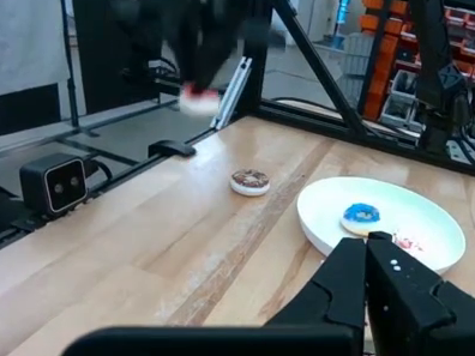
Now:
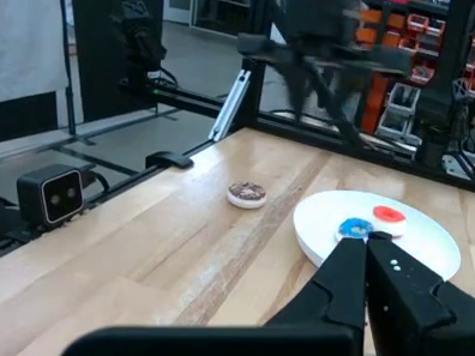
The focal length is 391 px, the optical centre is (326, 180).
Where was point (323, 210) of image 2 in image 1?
[328, 196]
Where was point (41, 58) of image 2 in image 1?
[42, 49]
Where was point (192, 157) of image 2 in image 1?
[195, 146]
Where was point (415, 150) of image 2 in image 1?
[419, 136]
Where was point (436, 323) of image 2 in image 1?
on the gripper
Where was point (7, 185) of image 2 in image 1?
[11, 177]
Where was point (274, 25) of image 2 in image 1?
[274, 11]
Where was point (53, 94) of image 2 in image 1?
[55, 86]
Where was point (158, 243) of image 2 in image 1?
[163, 231]
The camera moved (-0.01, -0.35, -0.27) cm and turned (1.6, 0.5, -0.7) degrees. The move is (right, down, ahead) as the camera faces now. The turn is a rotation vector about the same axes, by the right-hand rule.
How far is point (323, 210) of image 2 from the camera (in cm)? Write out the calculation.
Match in image 1: (328, 196)
Lens distortion: small
Without the rotation = (328, 196) rotated by (-1.6, -0.5, 0.7) degrees = (324, 207)
Parallax in y = 207 - 210 = -3 px, too small to triangulate
Depth ≈ 48.6 cm
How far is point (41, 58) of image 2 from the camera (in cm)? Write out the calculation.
Match in image 1: (42, 49)
Lens distortion: small
Without the rotation = (42, 49) rotated by (-1.6, -0.5, 0.7) degrees = (41, 57)
Parallax in y = 57 - 58 = -1 px, too small to triangulate
Depth ≈ 204.3 cm
